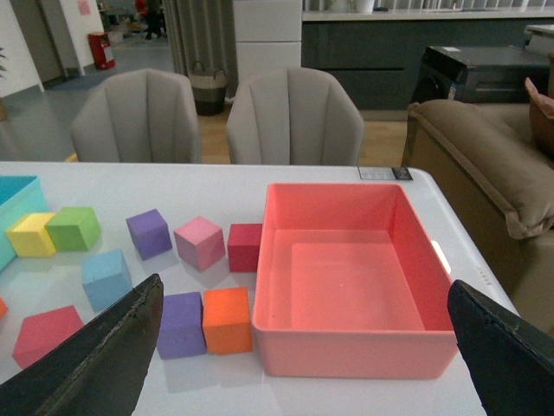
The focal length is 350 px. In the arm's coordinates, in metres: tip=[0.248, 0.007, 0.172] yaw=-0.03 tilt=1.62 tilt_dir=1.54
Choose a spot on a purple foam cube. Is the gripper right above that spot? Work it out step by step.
Purple foam cube: pixel (182, 334)
Going straight down, the gripper lands: below the image
Gap right in the image ≈ -0.134 m
Gap up in the image ≈ 0.232 m
Image right, in the arm's axes = (cos(yaw), sin(yaw)) = (cos(-0.03), sin(-0.03)) = (1.000, -0.030)
Image up, in the arm's axes = (-sin(yaw), cos(yaw)) = (0.030, 1.000)
Move = gap right × image right + gap up × image up = -0.134 × (1.000, -0.030) + 0.232 × (0.030, 1.000) = (-0.127, 0.236) m
New position = tip + move = (0.248, 0.007) + (-0.127, 0.236) = (0.121, 0.243) m
Distance to move = √((-0.127)² + 0.236²) = 0.268 m
Lined up (within 0.02 m)? 0.268 ≥ 0.02, so no
